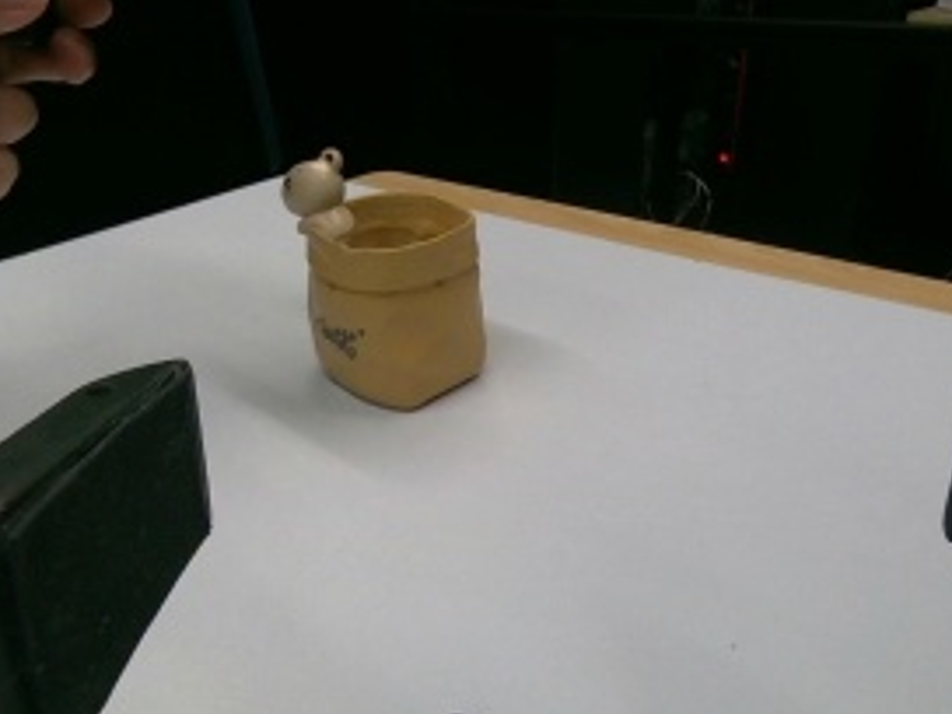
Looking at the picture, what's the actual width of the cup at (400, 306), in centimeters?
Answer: Approx. 7.5 cm.
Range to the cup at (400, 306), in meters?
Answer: Approx. 0.313 m.
